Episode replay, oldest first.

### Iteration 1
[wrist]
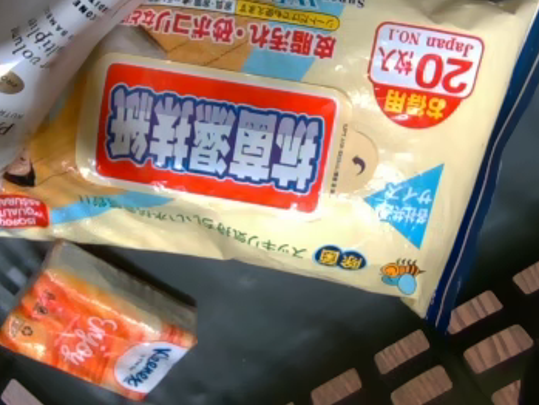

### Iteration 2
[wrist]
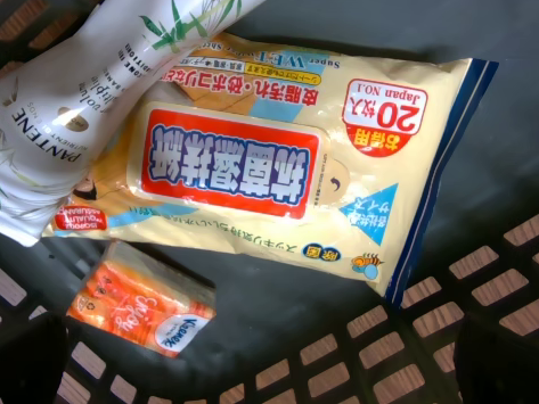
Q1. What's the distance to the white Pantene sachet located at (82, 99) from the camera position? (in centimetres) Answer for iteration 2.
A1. 13.3 cm

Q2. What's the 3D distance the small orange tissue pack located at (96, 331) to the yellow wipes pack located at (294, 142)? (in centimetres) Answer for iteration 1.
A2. 11.8 cm

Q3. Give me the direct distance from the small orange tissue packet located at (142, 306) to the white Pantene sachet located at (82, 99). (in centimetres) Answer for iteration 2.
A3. 12.6 cm

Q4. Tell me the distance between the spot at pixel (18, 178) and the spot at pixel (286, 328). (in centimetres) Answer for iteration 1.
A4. 14.3 cm

